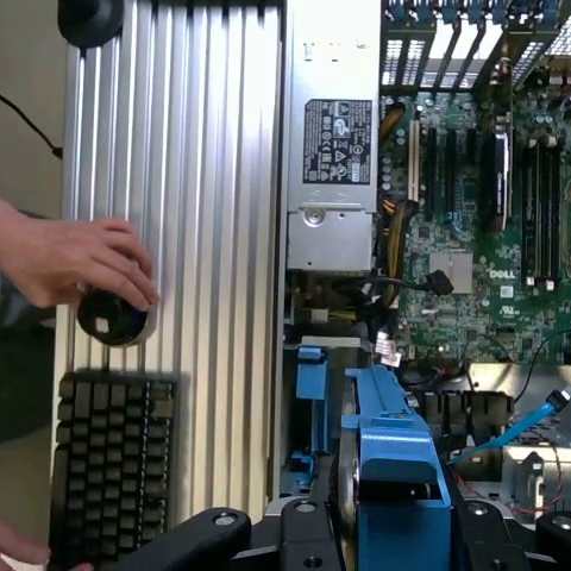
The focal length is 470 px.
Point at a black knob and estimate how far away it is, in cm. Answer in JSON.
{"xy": [113, 319], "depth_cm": 47.5}
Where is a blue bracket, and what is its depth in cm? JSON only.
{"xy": [395, 458], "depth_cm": 10.3}
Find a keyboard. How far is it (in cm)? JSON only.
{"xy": [111, 458], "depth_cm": 48.6}
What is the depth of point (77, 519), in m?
0.488
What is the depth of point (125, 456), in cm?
49.0
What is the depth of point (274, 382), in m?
0.347
